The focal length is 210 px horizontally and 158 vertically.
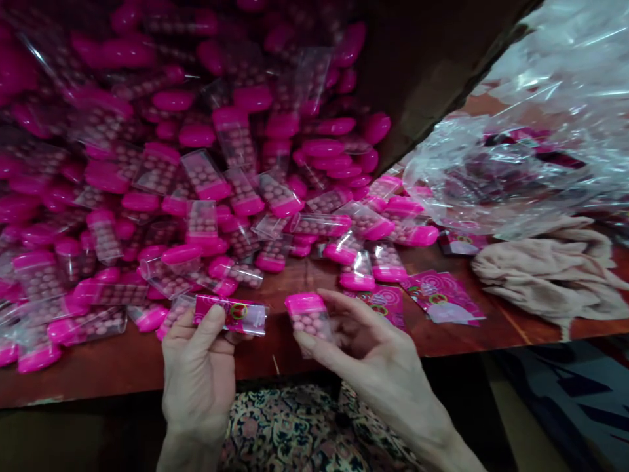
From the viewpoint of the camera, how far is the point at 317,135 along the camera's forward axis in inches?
8.73

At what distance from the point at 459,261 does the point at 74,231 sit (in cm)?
48.1

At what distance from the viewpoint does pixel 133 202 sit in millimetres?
168

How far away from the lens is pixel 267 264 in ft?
0.885

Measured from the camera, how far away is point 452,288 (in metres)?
0.326

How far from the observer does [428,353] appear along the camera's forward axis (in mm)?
278

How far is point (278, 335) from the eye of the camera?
24.3 centimetres

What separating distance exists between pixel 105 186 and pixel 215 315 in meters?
0.196

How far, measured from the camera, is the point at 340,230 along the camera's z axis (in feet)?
0.933

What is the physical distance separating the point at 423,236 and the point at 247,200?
0.218m

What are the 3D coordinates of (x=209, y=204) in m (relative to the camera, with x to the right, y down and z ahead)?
(-0.106, -0.045, 0.194)

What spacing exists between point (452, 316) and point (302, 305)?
18.4 cm

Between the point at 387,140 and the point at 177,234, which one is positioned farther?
the point at 387,140

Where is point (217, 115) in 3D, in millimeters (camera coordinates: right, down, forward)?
(-87, -152, 175)

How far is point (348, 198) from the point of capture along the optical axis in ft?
0.971

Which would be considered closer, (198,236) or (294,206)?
(198,236)

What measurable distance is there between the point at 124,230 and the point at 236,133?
182mm

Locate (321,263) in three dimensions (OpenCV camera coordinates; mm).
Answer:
(7, 49, 302)

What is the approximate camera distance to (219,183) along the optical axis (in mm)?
200

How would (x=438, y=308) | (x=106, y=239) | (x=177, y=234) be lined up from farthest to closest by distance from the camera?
1. (x=438, y=308)
2. (x=177, y=234)
3. (x=106, y=239)

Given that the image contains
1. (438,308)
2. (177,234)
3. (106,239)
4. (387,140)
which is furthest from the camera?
(438,308)

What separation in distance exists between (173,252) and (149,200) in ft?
0.272

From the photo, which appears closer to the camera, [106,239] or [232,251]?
[106,239]
